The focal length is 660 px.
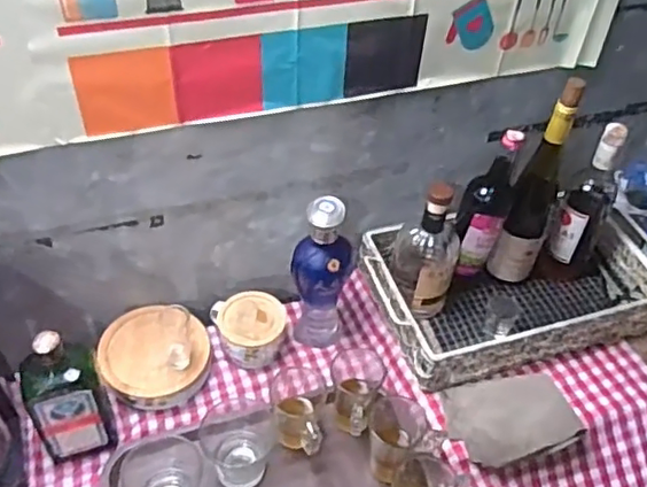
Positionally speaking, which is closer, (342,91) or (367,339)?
(342,91)

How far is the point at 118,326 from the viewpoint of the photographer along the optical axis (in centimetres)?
96.6

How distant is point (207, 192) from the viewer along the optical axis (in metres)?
0.875

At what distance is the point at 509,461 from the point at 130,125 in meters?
0.637

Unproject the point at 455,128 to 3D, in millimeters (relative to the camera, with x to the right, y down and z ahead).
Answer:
(188, -164, 944)

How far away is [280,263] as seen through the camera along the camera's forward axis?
1.017m

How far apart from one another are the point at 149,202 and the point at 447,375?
18.21 inches

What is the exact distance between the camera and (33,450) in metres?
0.865

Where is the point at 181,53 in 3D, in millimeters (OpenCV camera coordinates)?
(-158, -211, 737)

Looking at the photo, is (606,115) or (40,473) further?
(606,115)

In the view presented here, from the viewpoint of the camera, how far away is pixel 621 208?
1065 millimetres

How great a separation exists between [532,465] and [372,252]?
0.369 metres

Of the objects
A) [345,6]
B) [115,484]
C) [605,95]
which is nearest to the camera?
[345,6]

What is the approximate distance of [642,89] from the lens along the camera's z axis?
1.011m

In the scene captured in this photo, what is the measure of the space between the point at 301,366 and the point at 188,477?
9.14 inches

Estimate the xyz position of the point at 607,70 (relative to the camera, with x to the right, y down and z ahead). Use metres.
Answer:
(0.410, -0.249, 0.959)

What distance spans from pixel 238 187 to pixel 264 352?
24.8 centimetres

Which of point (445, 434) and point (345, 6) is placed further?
point (445, 434)

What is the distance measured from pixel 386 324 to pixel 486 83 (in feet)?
1.229

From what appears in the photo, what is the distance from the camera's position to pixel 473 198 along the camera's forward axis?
0.952 m

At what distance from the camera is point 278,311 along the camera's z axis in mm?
967

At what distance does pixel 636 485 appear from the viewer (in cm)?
90.7

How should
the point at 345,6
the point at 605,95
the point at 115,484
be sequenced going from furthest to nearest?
the point at 605,95 → the point at 115,484 → the point at 345,6
